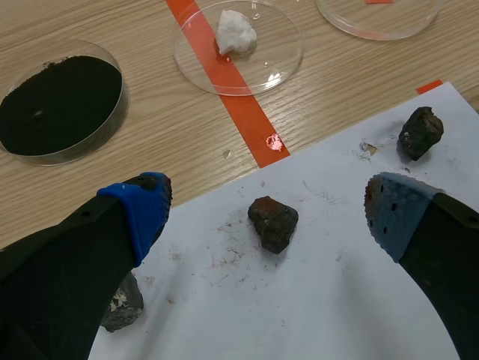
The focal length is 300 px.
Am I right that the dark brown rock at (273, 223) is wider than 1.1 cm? Yes
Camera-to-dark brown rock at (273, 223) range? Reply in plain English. The estimated depth of the dark brown rock at (273, 223) from the camera is 14.1 cm.
